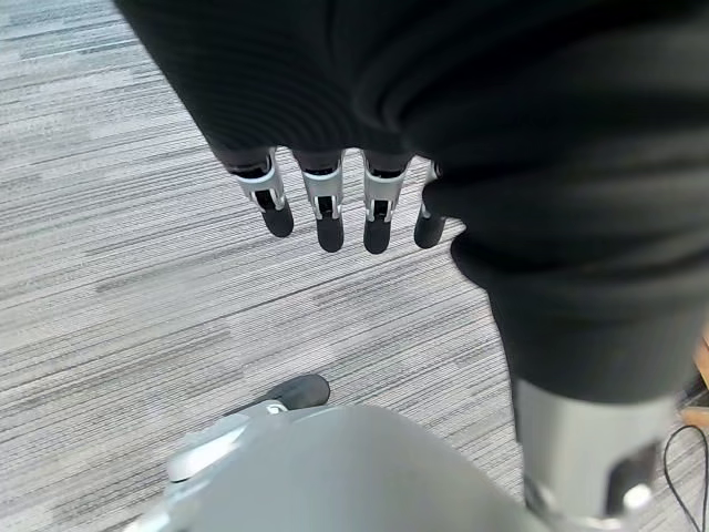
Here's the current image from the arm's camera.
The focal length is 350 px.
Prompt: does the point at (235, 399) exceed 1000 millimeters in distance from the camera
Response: no

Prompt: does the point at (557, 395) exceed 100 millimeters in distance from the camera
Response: no

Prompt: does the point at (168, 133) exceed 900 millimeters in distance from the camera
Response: no

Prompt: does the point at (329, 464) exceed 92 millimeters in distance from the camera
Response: yes

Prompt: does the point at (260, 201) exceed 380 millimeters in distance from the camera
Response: no

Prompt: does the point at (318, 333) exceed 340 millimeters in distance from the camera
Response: yes

